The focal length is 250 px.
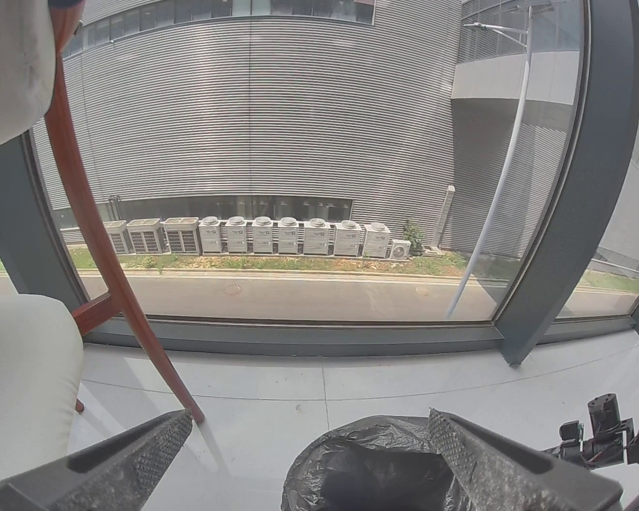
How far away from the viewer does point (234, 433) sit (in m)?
0.45

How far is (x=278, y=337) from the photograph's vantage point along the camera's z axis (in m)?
0.65

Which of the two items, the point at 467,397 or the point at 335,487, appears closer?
the point at 335,487

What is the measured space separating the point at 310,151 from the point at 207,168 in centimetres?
21.8

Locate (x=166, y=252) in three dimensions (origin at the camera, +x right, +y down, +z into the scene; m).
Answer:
(-0.384, -0.016, 0.567)

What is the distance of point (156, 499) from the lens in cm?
28.3

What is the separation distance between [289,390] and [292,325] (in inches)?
7.43

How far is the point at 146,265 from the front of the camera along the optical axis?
0.58 metres

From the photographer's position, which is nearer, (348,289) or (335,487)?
(335,487)

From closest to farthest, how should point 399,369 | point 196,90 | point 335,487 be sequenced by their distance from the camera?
1. point 335,487
2. point 196,90
3. point 399,369

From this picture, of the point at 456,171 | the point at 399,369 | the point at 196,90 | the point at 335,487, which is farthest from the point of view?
the point at 399,369

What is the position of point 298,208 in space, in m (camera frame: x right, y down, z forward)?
(-0.045, -0.105, 0.558)

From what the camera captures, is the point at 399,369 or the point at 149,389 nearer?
the point at 149,389

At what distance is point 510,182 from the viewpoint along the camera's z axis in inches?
22.19

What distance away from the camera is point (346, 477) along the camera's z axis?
247 mm

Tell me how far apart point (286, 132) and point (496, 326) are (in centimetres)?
90.5

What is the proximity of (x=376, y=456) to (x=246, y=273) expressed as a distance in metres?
0.49

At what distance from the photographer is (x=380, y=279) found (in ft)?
2.18

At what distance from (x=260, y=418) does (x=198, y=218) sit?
486 millimetres

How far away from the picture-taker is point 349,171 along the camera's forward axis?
0.53m

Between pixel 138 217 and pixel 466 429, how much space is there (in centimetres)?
68.0

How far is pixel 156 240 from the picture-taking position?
0.55m

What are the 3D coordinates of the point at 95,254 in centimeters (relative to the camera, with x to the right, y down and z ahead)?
(-24.6, -1.0, 21.6)
